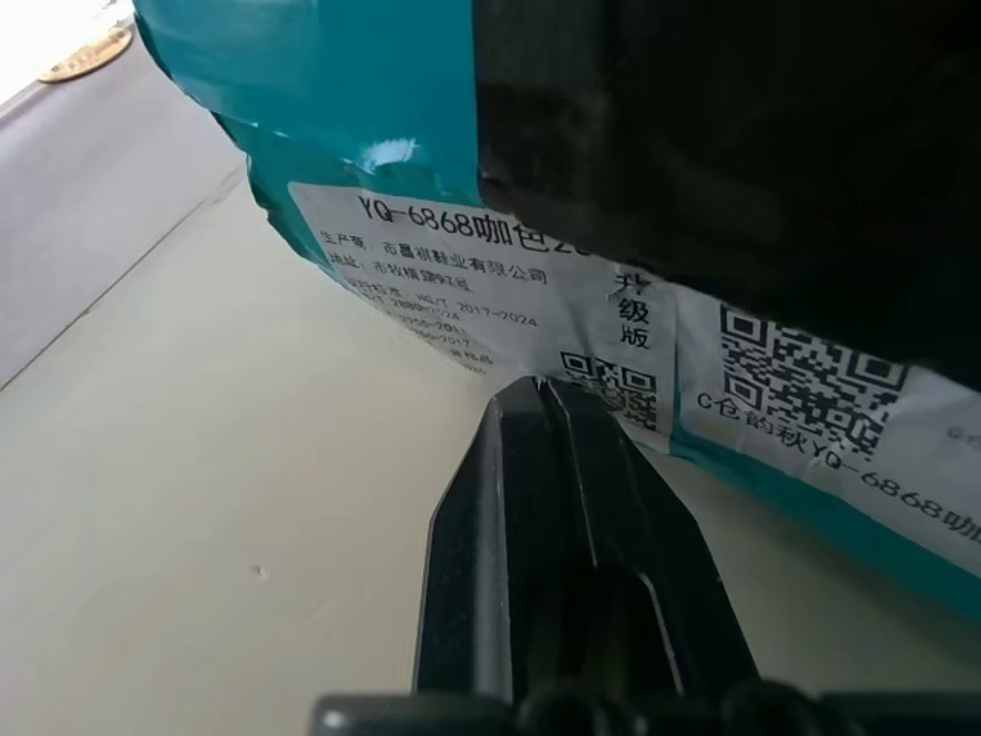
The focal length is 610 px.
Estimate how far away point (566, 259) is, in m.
0.07
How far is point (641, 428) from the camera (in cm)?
9.3
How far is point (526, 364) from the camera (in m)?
0.10
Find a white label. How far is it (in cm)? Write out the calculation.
Location: (498, 295)
Opposite edges: (300, 211), (674, 371)
Apparent span = √((674 - 300)² + (371 - 211)²) = 407 px
Actual span ≈ 5.9 cm
Distance from the camera = focal length × actual span / apparent span = 610 × 5.9 / 407 = 8.8 cm
